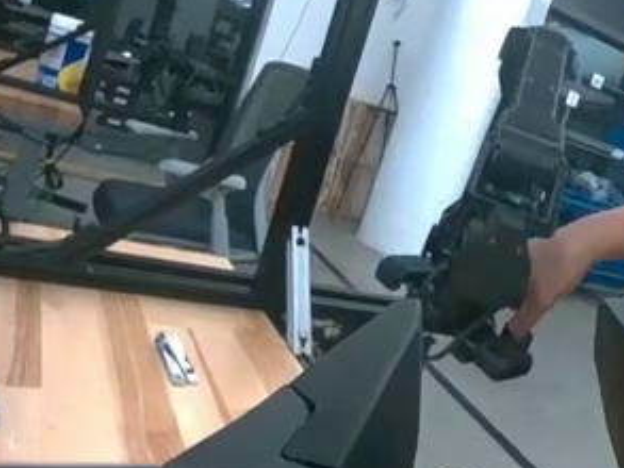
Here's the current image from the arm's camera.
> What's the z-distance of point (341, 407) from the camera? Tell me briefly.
The camera sees point (341, 407) at a depth of 2.8 inches.
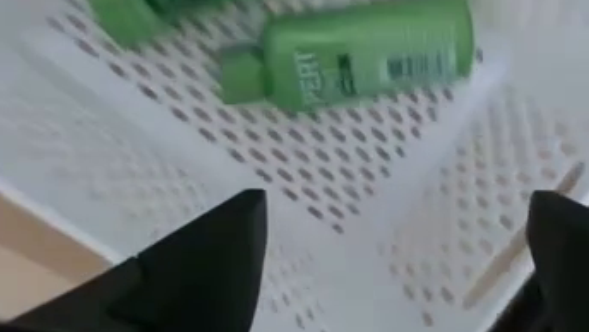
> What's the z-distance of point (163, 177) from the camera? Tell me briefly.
The camera sees point (163, 177) at a depth of 8.3 inches.
